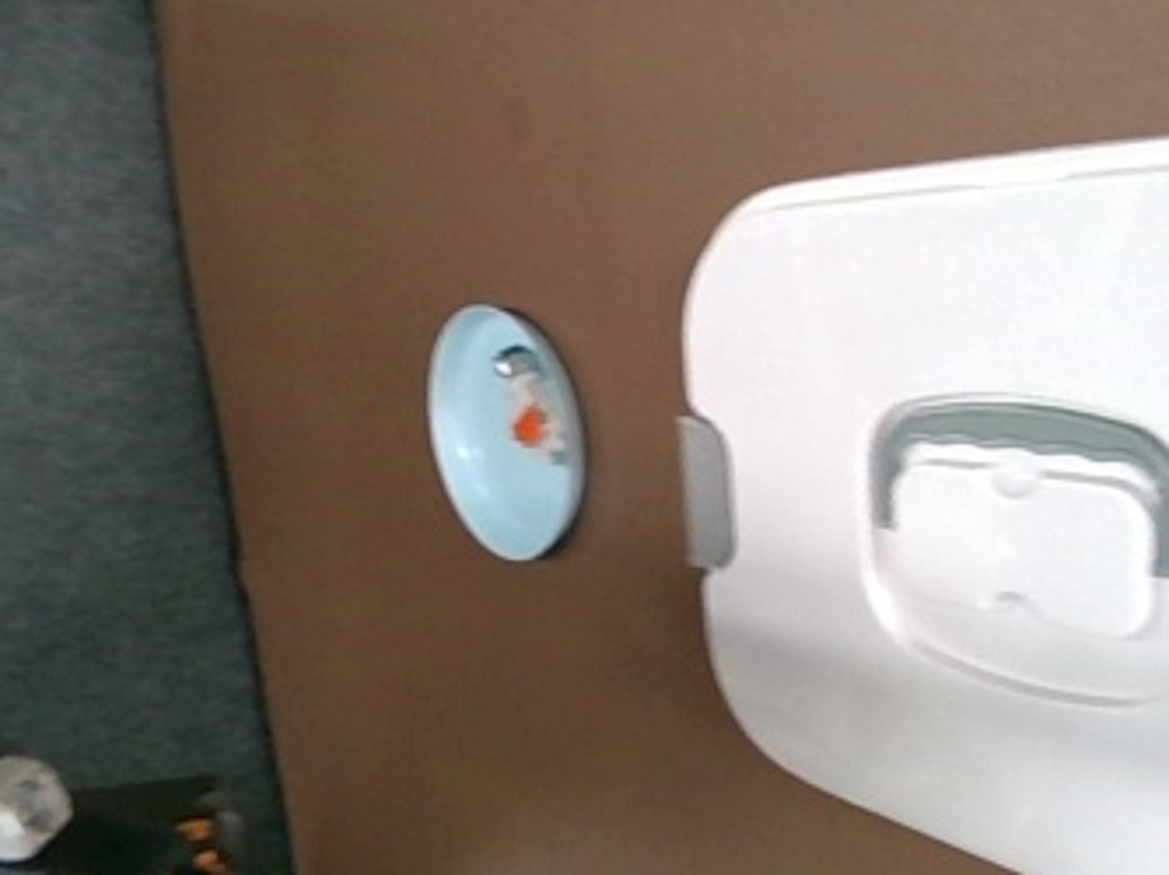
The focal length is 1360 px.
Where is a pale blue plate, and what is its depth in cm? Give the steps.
Location: (505, 411)
Edge pixels: (494, 310), (519, 558)
Apparent span = sqrt((519 - 494)^2 + (558 - 310)^2) = 249 px
Actual span ≈ 18.0 cm
Distance = focal length * actual span / apparent span = 1360 * 18.0 / 249 = 98.3 cm
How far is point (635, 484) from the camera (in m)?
0.875
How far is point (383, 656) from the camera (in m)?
1.285
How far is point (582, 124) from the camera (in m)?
0.840
